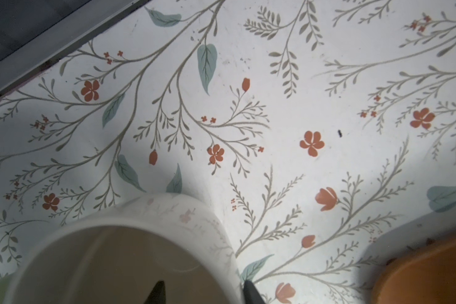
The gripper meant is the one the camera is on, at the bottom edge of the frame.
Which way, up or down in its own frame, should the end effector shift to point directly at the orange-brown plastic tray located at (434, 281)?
Down

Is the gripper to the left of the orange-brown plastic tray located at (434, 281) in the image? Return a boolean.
True

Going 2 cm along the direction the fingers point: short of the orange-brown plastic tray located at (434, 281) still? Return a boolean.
True

